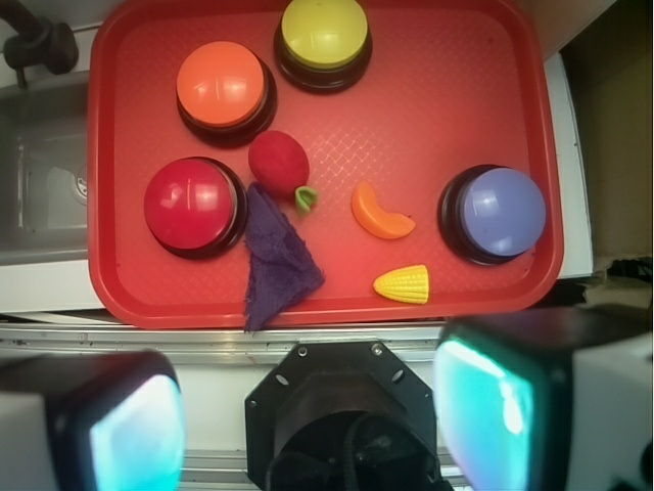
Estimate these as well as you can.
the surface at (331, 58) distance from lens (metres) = 0.27
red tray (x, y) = (471, 62)
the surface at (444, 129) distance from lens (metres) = 0.29
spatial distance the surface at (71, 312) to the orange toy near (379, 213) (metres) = 0.29
